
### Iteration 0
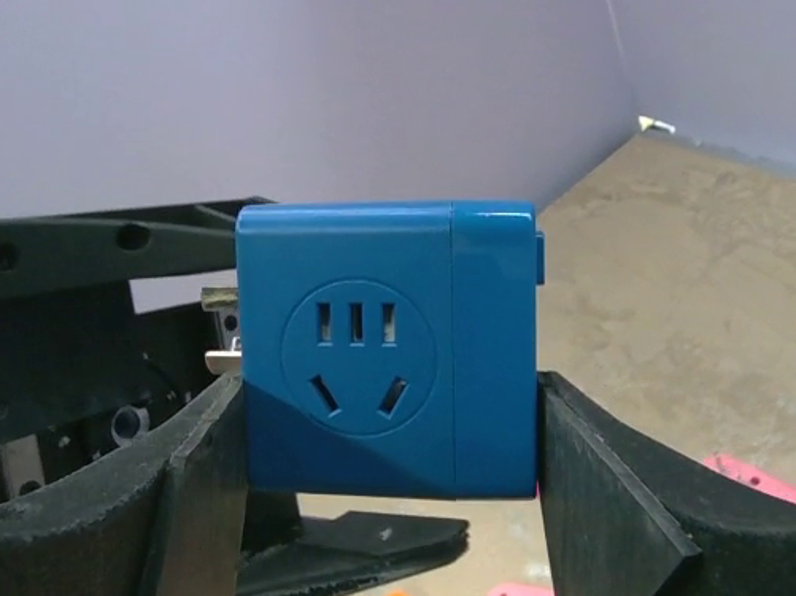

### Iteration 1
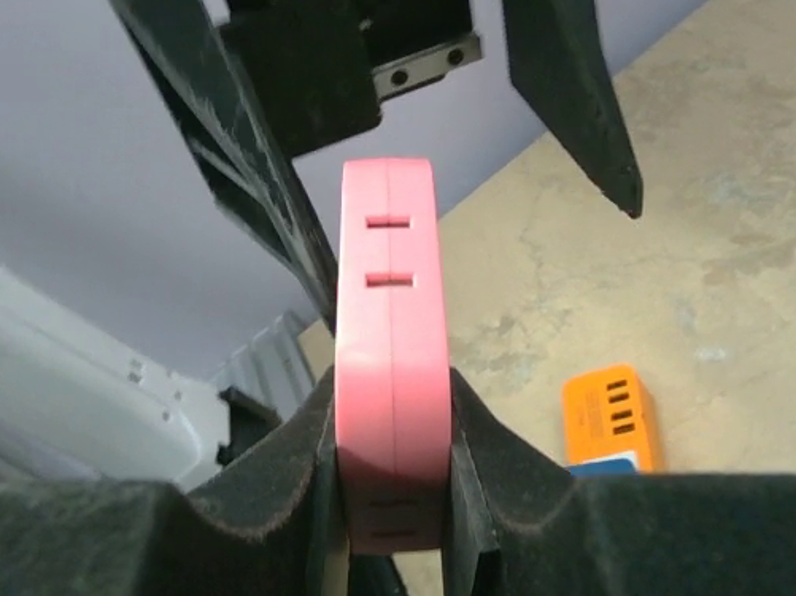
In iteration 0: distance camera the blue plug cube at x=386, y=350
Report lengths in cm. Roughly 13.0cm from the viewpoint.
